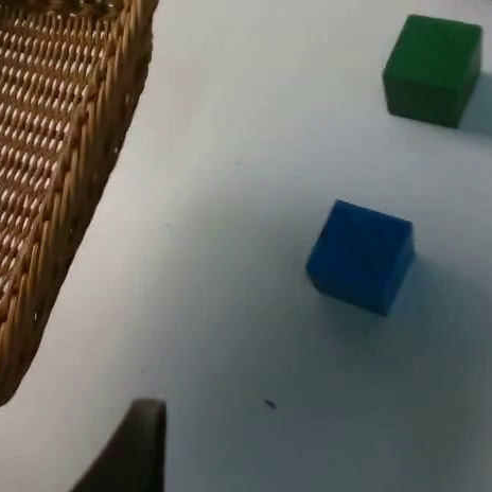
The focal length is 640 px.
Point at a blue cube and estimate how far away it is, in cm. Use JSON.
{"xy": [361, 256], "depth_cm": 39.6}
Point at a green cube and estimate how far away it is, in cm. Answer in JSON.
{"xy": [434, 68], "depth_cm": 42.6}
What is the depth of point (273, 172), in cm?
49.6
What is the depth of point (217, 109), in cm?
53.3
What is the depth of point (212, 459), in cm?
43.5
